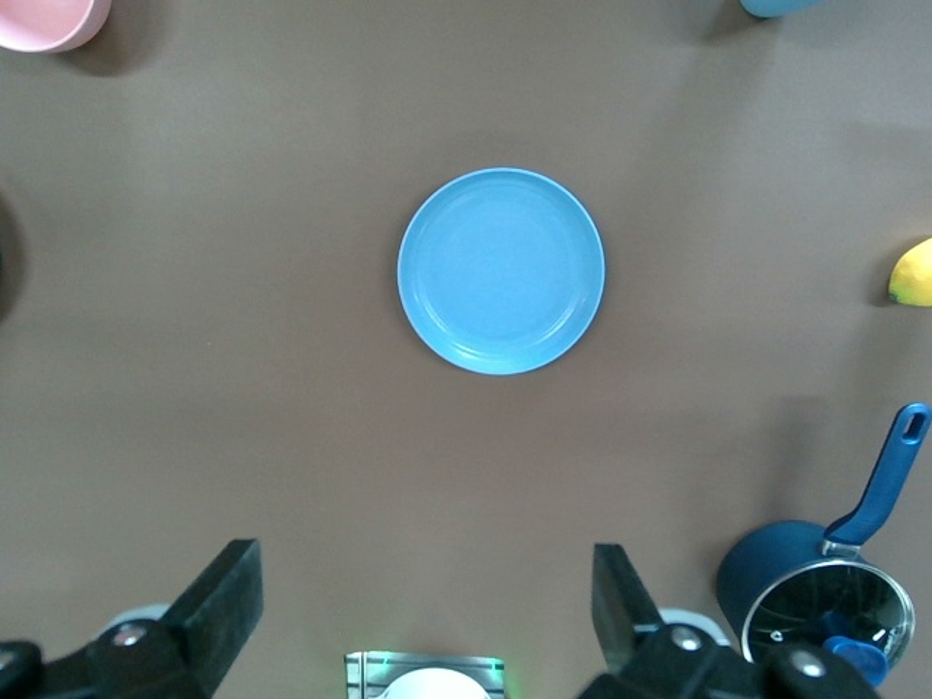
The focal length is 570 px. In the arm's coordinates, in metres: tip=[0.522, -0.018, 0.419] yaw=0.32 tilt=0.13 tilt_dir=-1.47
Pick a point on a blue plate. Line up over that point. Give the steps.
Blue plate: at (500, 258)
Going straight down, the gripper lands at: (465, 312)
Error right in the image ≈ 0.035 m
Error up in the image ≈ 0.054 m
Image right, in the arm's axes = (cos(yaw), sin(yaw)) = (cos(0.32), sin(0.32)) = (0.949, 0.315)
Image up, in the arm's axes = (-sin(yaw), cos(yaw)) = (-0.315, 0.949)
Move = error right · image right + error up · image up = 0.035 · (0.949, 0.315) + 0.054 · (-0.315, 0.949) = (0.016, 0.062) m
Target = tip + move = (0.522, -0.018) + (0.016, 0.062) = (0.538, 0.044) m
Distance to move = √(0.016² + 0.062²) = 0.064 m
Already lined up (within 0.02 m)? 0.064 ≥ 0.02, so no
